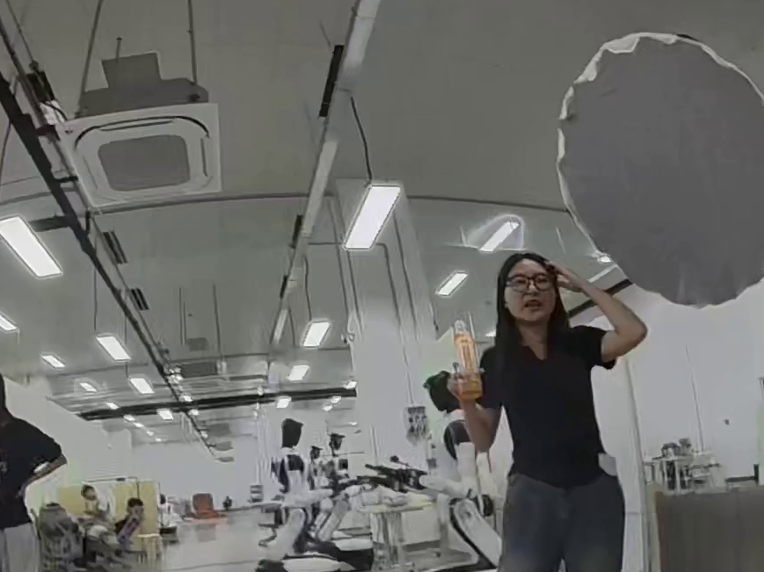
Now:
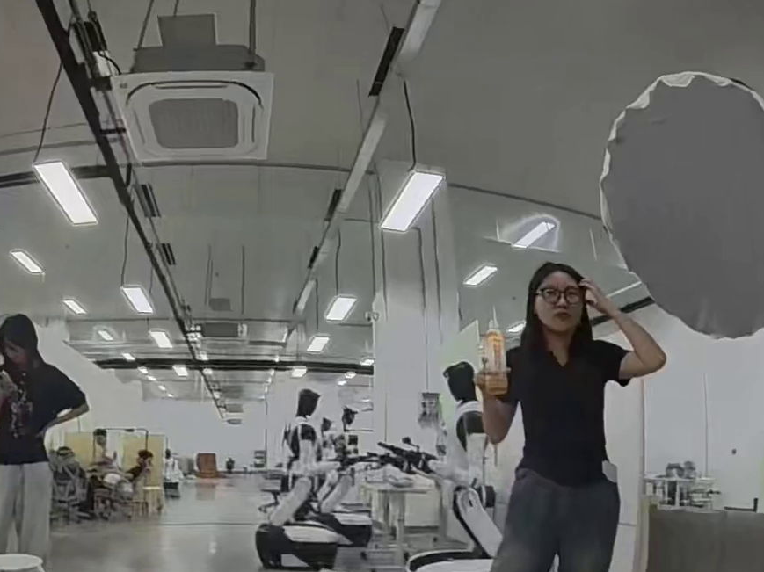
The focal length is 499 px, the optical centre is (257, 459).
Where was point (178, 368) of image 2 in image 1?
[163, 412]
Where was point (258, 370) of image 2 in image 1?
[243, 405]
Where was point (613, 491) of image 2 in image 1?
[613, 484]
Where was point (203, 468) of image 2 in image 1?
[200, 509]
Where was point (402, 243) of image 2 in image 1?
[369, 261]
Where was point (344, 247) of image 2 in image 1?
[312, 272]
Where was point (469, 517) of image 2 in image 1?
[468, 528]
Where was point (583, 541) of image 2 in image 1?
[588, 543]
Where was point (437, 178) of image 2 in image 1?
[395, 191]
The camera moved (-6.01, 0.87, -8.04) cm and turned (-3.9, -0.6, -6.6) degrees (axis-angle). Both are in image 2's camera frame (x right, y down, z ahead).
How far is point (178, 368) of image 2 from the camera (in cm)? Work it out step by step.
Match in image 1: (163, 412)
Lens distortion: small
Corrected for the turn = (163, 412) rotated by (3.9, 0.6, 6.6) degrees = (176, 367)
Shift in x = 176 − 178 = -2 px, too small to triangulate
Depth by eye ≈ 862.0 cm
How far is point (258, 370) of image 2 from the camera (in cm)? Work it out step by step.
Match in image 1: (243, 405)
Lens distortion: small
Corrected for the turn = (243, 405) rotated by (3.9, 0.6, 6.6) degrees = (256, 369)
Shift in x = 256 − 258 = -2 px, too small to triangulate
Depth by eye ≈ 853.7 cm
